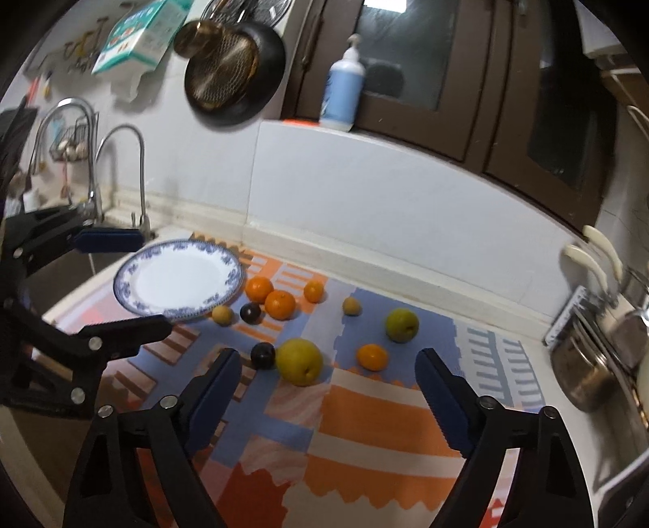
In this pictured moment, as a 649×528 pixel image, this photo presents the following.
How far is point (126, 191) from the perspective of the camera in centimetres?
52.7

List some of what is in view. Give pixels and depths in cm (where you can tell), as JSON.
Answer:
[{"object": "blue-and-white plate", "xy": [178, 280], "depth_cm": 34.0}, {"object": "pump bottle", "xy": [343, 89], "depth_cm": 33.5}, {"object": "big yellow pear", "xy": [299, 361], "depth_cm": 22.6}, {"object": "green pear", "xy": [401, 325], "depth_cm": 31.3}, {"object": "pan", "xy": [235, 68]}, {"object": "rack", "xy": [603, 345]}]

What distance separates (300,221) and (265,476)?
0.394 meters

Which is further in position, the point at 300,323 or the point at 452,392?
the point at 300,323

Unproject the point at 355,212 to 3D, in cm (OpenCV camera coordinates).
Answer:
(5.2, -8.8, 41.8)

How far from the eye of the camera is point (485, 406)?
61 mm

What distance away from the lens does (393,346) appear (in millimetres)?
323

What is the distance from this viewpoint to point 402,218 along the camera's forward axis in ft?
1.317

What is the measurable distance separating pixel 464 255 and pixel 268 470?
428 millimetres

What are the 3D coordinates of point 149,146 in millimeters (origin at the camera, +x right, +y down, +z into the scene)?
(-428, -295, 453)

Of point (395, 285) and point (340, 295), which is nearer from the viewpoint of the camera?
point (340, 295)

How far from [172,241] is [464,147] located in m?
0.573

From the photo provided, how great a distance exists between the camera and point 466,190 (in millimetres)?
349

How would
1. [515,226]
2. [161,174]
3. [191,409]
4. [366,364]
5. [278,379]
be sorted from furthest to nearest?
[161,174], [515,226], [366,364], [278,379], [191,409]

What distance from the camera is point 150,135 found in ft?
1.438

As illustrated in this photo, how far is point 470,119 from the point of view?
346 mm

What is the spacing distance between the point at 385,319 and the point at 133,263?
42.9 cm

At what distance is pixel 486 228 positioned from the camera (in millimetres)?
364
